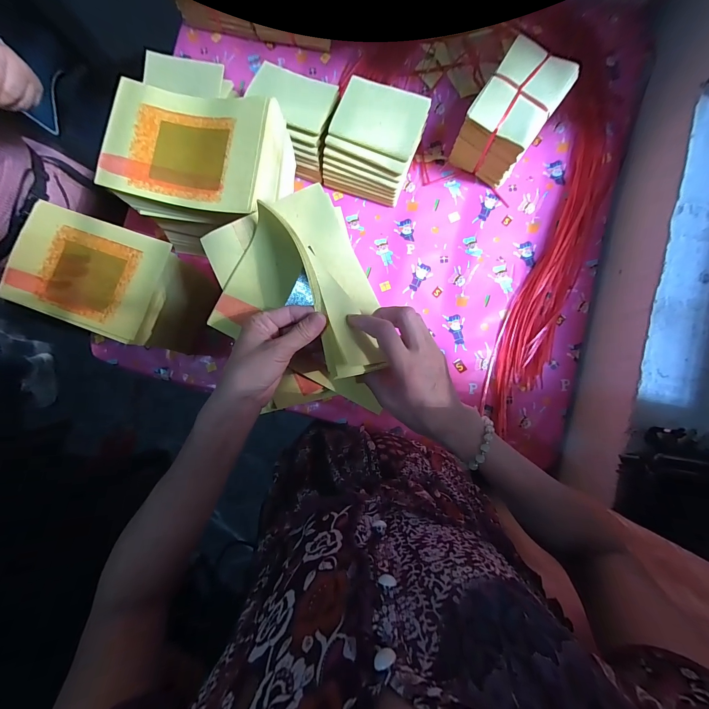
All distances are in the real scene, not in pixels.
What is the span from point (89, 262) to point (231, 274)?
0.291 metres

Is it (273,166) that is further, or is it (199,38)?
(199,38)

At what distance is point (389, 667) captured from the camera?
171mm

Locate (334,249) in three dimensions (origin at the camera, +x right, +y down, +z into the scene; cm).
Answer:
(-2.5, -12.7, 37.6)

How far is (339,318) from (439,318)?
385 mm

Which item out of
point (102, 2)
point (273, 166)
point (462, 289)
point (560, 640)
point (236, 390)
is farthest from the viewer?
point (102, 2)

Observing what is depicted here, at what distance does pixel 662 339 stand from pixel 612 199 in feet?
1.199

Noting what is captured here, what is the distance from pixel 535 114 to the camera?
1.719ft

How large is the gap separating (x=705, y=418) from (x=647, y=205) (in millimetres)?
379

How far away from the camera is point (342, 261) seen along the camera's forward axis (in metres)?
0.375

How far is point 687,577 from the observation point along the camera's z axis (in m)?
0.321

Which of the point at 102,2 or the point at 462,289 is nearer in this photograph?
the point at 462,289

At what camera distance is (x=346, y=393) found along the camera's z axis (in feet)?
1.176

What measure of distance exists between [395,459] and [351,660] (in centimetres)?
27.9

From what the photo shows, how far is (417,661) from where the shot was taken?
178 mm

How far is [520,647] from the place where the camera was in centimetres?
17.8

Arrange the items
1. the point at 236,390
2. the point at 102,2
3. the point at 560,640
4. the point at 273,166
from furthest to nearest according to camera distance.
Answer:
the point at 102,2, the point at 273,166, the point at 236,390, the point at 560,640

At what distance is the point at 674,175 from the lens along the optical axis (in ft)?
1.701

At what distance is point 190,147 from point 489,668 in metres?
0.627

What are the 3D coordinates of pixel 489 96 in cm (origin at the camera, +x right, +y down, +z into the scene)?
(22.8, -43.5, 52.4)

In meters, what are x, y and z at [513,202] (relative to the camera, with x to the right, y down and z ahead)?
(0.330, -0.316, 0.646)

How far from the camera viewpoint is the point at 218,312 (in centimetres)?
36.3

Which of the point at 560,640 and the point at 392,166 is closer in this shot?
the point at 560,640
